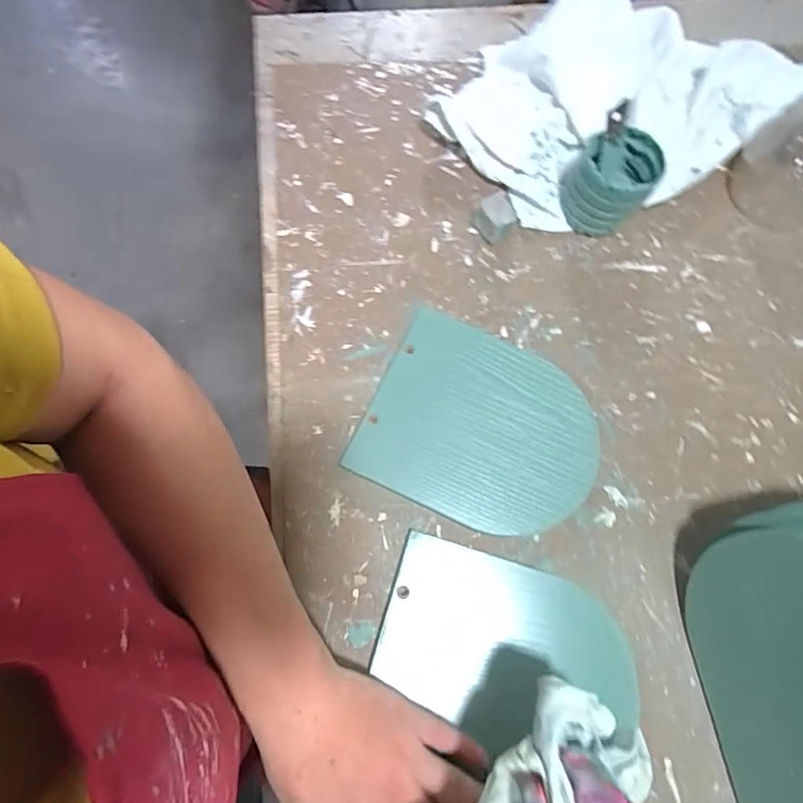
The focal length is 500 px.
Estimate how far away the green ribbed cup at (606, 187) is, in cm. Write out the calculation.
Opposite edges: (649, 135), (570, 227)
True size ≈ 10.2 cm
Size in pixels = sqrt((649 - 570)^2 + (227 - 135)^2) = 121 px
Depth = focal length * true size / size in pixels = 500 * 10.2 / 121 = 42.1 cm
